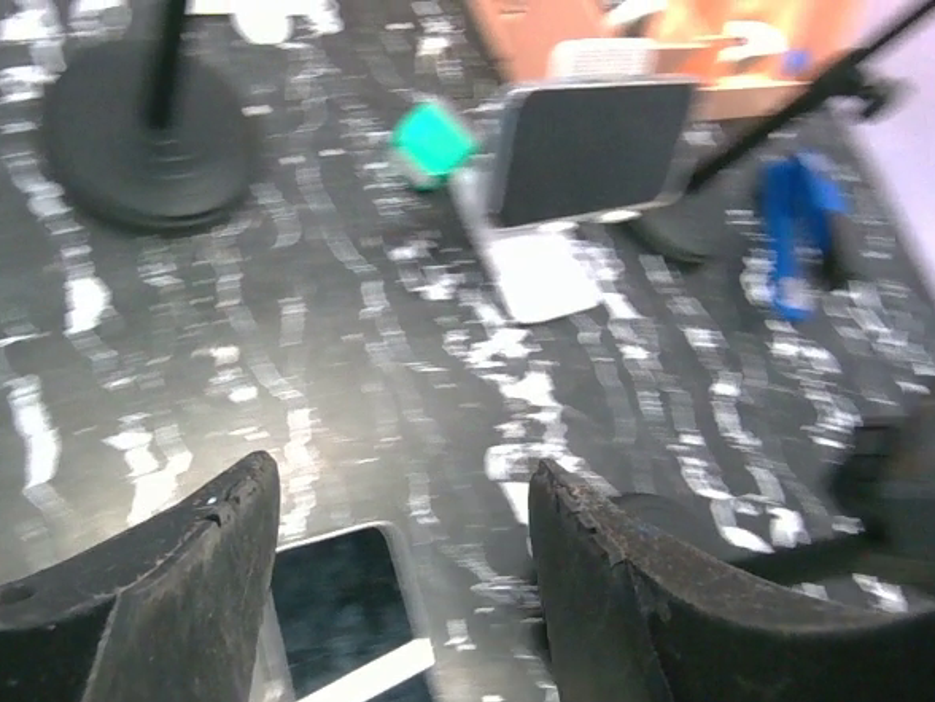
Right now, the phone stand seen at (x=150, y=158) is eleven inches from the gripper tips.
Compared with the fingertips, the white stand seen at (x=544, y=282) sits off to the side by three inches right.
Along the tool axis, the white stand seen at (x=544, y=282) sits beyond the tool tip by ten inches.
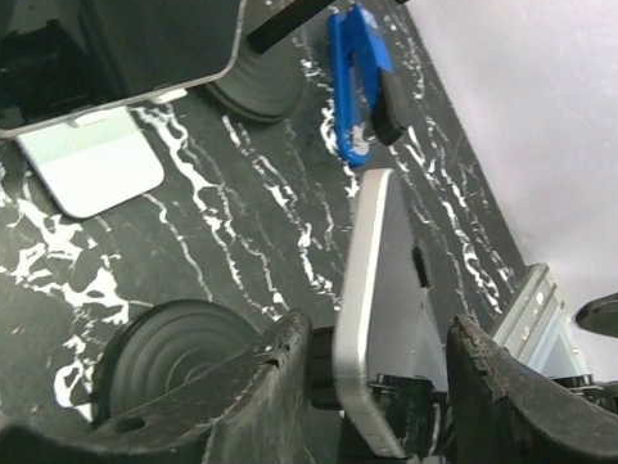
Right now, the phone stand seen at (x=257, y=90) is twelve inches from the gripper tips.
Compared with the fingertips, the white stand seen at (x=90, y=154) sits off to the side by six inches left.
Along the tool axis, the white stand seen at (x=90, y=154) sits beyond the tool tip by six inches.
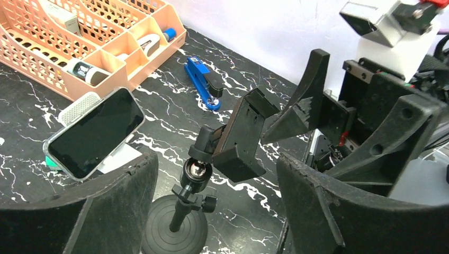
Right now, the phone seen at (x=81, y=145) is ten inches from the gripper tips.
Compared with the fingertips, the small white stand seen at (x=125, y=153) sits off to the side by seven inches left.
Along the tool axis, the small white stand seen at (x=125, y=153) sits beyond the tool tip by six inches.
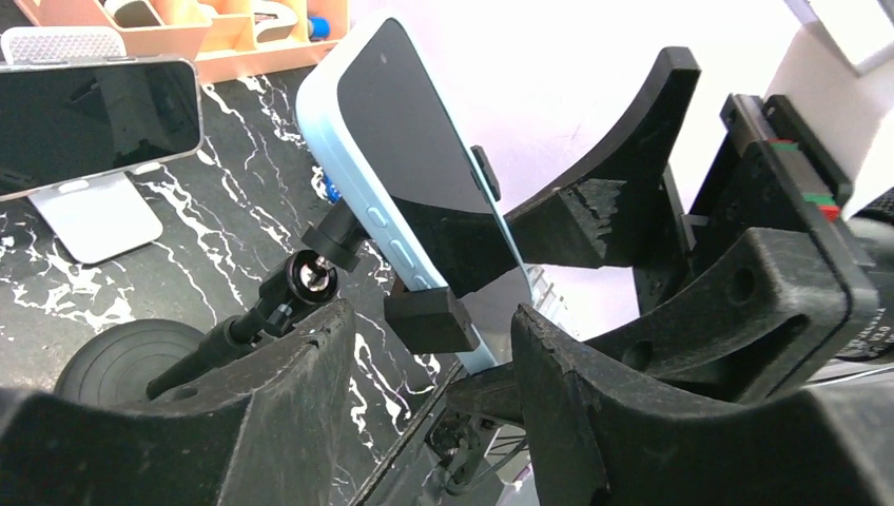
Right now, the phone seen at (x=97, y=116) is eleven inches from the gripper tips.
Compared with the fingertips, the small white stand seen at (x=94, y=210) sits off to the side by ten inches left.
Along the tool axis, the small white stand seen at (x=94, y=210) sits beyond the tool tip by seven inches.
